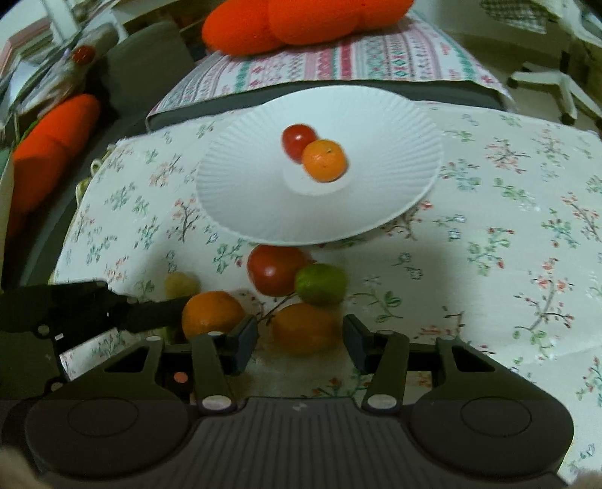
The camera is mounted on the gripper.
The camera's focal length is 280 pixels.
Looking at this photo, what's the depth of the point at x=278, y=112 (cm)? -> About 27.4 cm.
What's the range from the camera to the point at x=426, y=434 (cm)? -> I'd say 4.3 cm.
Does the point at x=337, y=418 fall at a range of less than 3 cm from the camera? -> no
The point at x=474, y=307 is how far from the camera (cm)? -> 15.5 cm, roughly.
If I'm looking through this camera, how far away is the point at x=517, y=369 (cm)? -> Somewhere near 12.4 cm.
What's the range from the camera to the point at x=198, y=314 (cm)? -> It's roughly 15.4 cm from the lens.
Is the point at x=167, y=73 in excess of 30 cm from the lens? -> yes
